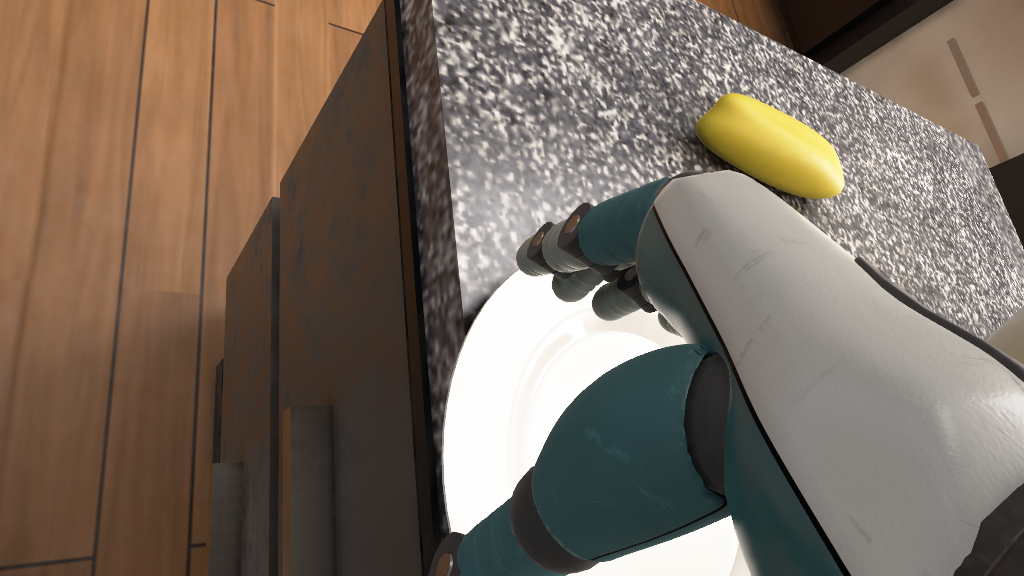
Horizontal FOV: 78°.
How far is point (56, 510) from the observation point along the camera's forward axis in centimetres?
96.7

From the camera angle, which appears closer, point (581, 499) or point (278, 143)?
point (581, 499)

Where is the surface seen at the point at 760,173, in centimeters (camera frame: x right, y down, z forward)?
(23.2, -10.7, 59.1)

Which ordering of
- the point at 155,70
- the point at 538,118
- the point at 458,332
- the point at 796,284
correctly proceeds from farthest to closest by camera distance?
the point at 155,70 → the point at 538,118 → the point at 458,332 → the point at 796,284

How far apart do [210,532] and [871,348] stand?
904 mm

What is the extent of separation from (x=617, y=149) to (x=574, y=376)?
210 millimetres

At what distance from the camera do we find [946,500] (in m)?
0.064

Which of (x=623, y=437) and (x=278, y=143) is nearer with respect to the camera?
(x=623, y=437)

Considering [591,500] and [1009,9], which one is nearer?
[591,500]

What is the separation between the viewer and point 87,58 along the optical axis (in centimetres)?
123.3

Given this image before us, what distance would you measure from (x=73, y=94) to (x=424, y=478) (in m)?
1.221

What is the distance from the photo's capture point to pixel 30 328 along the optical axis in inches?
40.55

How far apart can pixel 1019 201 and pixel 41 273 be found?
2.807 meters

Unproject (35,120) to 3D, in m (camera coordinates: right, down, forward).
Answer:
(-0.861, -0.303, 1.143)

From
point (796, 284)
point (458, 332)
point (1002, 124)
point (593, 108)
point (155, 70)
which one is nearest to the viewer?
point (796, 284)

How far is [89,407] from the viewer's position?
1036mm

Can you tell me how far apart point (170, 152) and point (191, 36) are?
0.300m

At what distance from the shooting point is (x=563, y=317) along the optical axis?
1.300 feet

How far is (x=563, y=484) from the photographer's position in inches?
4.36

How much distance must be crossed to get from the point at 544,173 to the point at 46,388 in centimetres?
98.1

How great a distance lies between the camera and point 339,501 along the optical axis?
542mm

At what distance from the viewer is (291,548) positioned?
519mm

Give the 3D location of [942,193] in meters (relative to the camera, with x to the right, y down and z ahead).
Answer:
(0.615, -0.135, 0.903)
